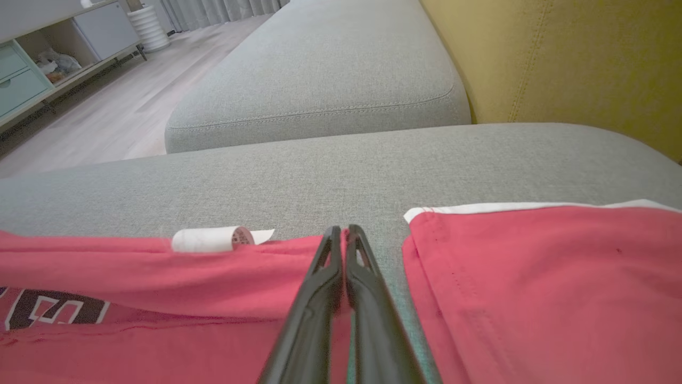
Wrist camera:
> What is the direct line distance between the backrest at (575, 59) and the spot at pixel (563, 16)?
4.9 cm
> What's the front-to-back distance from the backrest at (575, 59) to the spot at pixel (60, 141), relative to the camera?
112.7 cm
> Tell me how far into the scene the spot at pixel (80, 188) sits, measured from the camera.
28.6 cm
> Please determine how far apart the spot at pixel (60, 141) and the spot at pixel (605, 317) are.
218.4 cm
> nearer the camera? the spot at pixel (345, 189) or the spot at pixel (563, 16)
The spot at pixel (345, 189)
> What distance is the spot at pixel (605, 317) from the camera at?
9.2 cm
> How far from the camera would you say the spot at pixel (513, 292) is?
10.7 cm
